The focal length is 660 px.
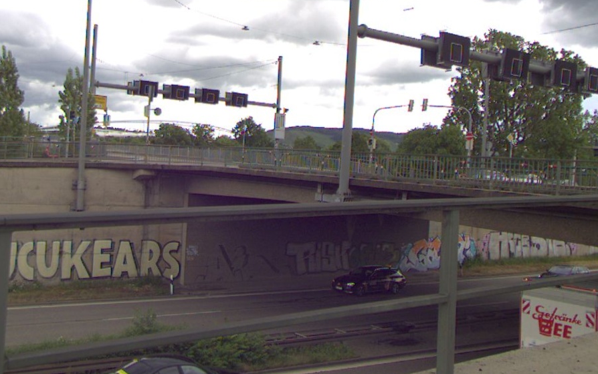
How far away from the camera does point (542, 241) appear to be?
212 ft

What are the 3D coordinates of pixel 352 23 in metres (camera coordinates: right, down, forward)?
(1.96, -5.98, 25.41)

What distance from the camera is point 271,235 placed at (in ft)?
139

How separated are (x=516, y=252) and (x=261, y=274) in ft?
90.1

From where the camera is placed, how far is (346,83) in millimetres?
25495

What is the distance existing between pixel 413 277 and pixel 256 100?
24.9 metres

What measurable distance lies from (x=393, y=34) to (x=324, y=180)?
6.47 metres

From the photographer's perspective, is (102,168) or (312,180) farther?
(102,168)

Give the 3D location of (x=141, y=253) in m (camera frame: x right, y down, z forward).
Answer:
(-8.93, 3.63, 36.63)

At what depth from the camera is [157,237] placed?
122 feet

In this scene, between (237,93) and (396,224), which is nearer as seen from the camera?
(396,224)

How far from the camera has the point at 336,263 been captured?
4626 centimetres

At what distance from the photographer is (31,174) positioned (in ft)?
106

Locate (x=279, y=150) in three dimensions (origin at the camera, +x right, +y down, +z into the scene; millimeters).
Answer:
(-1059, -1759, 33377)

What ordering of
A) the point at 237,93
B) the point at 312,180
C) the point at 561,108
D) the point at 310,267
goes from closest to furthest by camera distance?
the point at 312,180, the point at 310,267, the point at 237,93, the point at 561,108

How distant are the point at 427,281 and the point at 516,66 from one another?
17.1m

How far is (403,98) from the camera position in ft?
197

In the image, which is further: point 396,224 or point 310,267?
point 396,224

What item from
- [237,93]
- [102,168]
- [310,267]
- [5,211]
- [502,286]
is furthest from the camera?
[237,93]

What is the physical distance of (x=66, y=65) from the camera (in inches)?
1775

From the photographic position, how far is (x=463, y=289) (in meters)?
42.4

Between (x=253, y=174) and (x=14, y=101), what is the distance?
19.7 meters

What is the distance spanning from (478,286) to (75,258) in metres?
25.0
